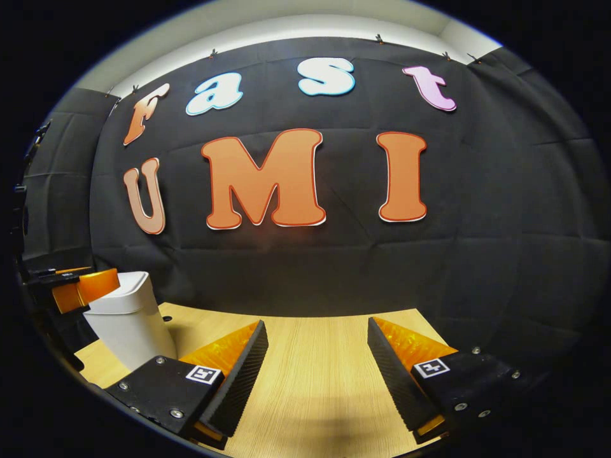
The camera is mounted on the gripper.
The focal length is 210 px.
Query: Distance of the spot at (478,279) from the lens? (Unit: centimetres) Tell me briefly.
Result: 51.2 centimetres, roughly.
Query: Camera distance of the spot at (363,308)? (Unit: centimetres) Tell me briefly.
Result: Around 60.8 centimetres.
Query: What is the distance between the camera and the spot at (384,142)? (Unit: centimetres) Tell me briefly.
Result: It's 47.5 centimetres away.
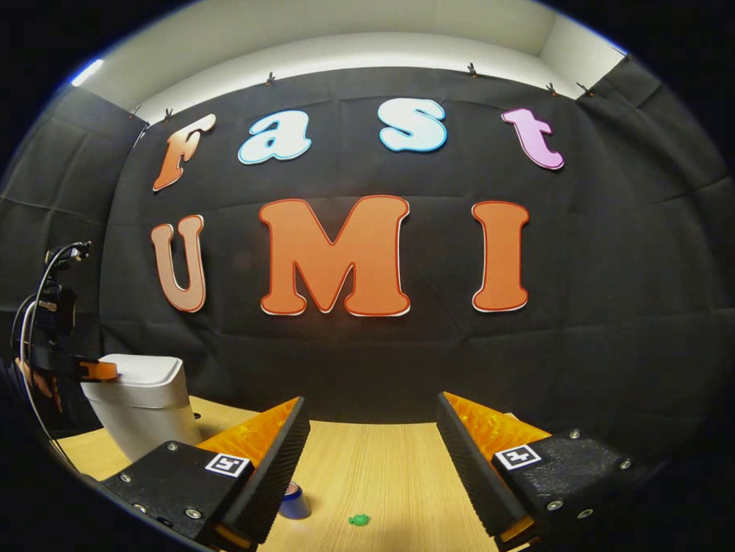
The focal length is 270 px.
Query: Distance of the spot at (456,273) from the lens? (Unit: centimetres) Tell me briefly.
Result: 54.8 centimetres, roughly.
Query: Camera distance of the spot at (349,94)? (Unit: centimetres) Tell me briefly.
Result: Around 59.4 centimetres.
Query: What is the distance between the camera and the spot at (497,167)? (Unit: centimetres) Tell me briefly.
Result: It's 53.6 centimetres away.
